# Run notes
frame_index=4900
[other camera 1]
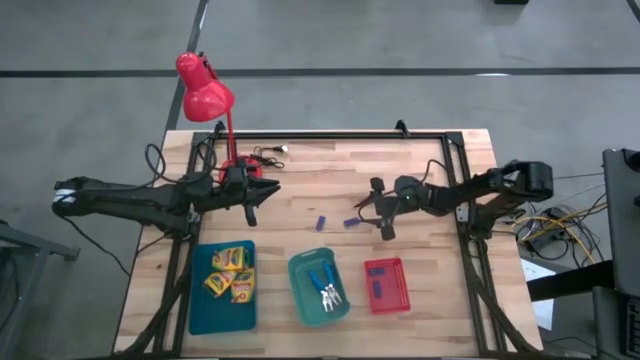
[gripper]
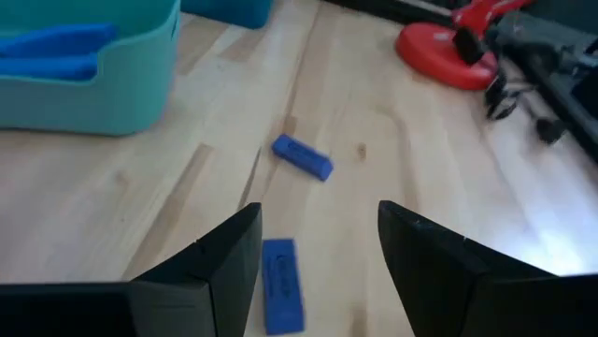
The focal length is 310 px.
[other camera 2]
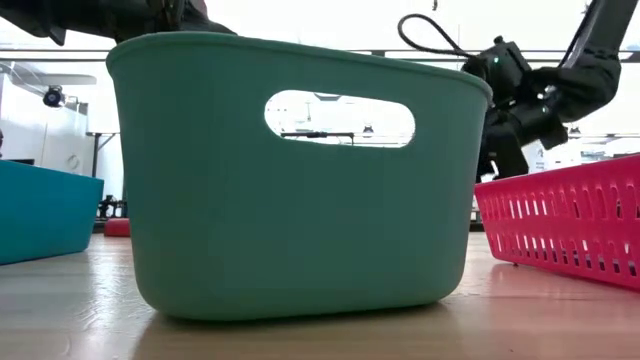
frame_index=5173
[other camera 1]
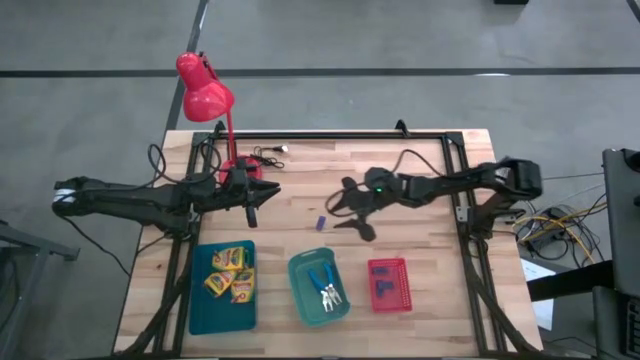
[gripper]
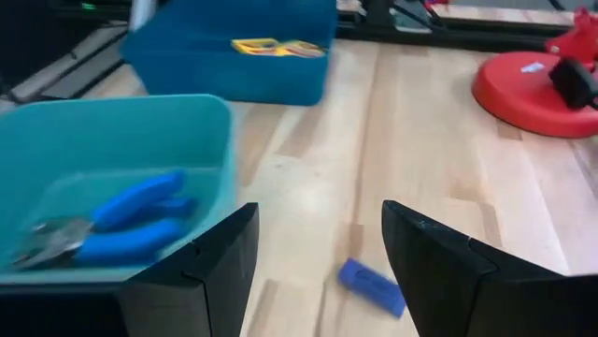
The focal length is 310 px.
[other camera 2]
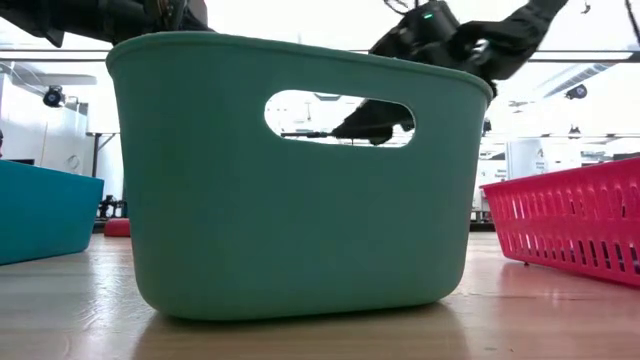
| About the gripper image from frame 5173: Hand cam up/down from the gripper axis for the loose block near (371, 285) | Down. |
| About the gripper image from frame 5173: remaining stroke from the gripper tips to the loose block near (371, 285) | 3 inches. |
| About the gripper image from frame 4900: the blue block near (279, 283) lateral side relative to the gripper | Left. |
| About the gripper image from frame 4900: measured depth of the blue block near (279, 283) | 6 inches. |
